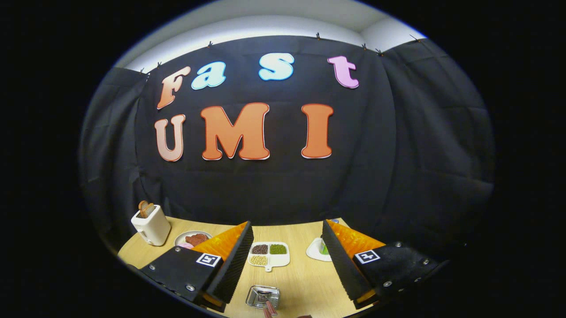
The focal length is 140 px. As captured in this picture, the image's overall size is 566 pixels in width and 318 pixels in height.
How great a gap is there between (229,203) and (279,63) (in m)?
0.94

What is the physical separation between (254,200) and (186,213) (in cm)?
53.4

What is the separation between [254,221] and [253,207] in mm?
106

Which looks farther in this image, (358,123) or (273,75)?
(358,123)

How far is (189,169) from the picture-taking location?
2.303 feet

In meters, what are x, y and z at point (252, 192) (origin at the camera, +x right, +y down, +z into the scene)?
(-0.181, 0.168, 0.741)

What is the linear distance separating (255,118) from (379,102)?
70.6 centimetres

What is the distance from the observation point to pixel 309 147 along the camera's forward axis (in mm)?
709

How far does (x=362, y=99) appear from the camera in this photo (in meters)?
0.67

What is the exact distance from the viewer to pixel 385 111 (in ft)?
2.11

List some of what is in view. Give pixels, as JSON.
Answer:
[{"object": "reddish handle", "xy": [269, 308]}]

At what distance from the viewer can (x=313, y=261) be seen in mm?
395

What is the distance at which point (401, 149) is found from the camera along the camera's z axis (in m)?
0.65

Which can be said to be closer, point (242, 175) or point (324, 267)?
point (324, 267)

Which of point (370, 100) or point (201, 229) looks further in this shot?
point (370, 100)

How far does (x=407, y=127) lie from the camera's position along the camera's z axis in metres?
0.58

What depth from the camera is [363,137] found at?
2.347ft

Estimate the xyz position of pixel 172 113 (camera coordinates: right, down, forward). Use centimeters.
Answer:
(-70.1, -35.9, 62.5)
